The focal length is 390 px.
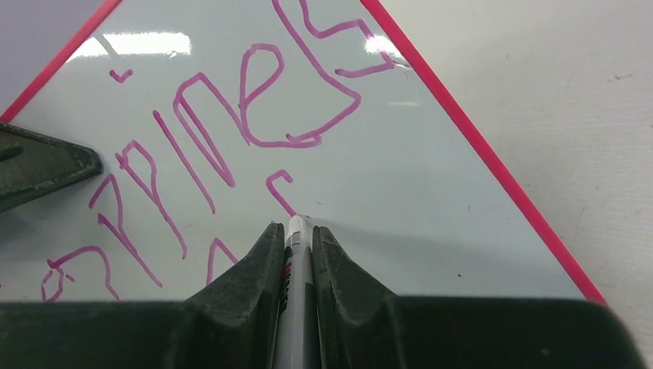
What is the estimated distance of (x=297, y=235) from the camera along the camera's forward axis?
14.1cm

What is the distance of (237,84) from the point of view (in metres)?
0.184

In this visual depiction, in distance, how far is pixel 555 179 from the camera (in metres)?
0.247

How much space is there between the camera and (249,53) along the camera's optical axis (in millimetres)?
181

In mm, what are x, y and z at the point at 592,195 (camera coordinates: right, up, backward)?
(152, -6, -229)

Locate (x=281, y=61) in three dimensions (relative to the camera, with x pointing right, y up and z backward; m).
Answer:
(-0.021, 0.056, -0.178)

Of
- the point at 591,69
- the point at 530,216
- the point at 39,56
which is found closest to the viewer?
the point at 530,216

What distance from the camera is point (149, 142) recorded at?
0.196 metres

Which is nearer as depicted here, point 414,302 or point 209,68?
point 414,302

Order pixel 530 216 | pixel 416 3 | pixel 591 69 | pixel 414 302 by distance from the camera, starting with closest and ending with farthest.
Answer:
pixel 414 302
pixel 530 216
pixel 591 69
pixel 416 3

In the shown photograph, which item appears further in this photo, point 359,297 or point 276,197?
point 276,197

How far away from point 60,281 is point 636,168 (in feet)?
1.086

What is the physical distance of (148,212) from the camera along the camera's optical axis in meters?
0.201

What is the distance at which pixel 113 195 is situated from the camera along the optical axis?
20.4 centimetres

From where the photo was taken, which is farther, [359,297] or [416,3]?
[416,3]

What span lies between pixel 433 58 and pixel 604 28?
0.133 m

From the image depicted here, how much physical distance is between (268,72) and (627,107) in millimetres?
216

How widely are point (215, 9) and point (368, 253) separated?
0.442 feet

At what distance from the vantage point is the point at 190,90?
189mm

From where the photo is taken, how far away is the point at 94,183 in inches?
8.09

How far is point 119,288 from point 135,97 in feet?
0.341

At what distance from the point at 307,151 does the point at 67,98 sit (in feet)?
0.446

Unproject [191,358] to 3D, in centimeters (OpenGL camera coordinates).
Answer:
(-1.3, -1.6, -3.6)
